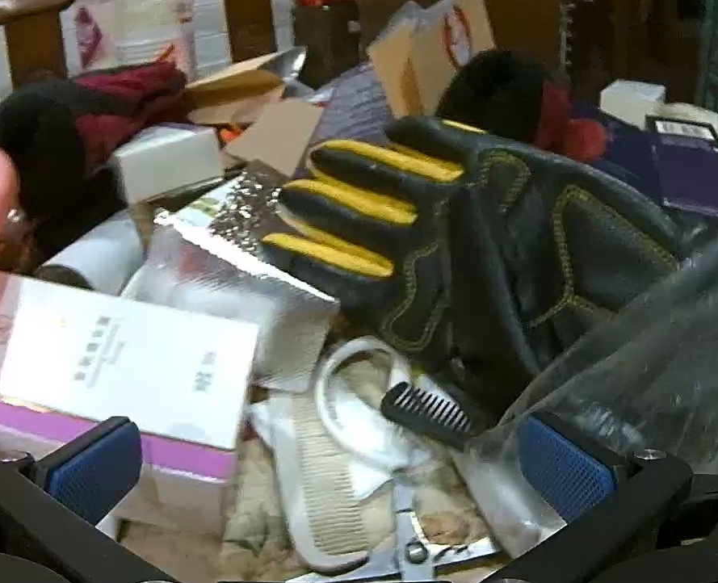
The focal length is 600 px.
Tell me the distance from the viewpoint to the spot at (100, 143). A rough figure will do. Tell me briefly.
30 centimeters or so.
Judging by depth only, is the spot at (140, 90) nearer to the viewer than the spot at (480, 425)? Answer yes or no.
no
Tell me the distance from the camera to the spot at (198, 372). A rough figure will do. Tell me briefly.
Maybe 19 centimeters.
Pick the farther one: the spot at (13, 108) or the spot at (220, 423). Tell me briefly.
I'd go with the spot at (13, 108).
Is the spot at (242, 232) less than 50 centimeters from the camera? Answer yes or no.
yes
